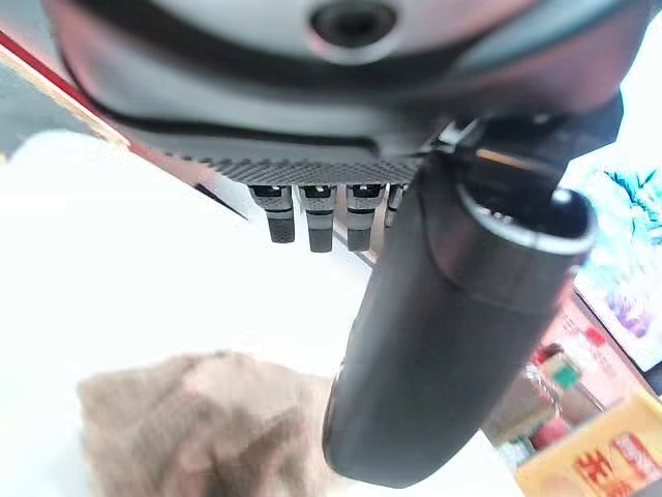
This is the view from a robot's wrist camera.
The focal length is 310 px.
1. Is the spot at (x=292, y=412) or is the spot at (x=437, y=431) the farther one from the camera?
spot at (x=292, y=412)
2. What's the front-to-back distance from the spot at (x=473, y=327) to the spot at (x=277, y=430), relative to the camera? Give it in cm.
7.1
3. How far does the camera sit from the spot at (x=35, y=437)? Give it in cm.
12.7
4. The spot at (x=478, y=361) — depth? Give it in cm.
7.1
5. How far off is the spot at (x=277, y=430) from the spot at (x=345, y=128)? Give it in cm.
13.0
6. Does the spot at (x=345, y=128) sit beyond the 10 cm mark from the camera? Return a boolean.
False
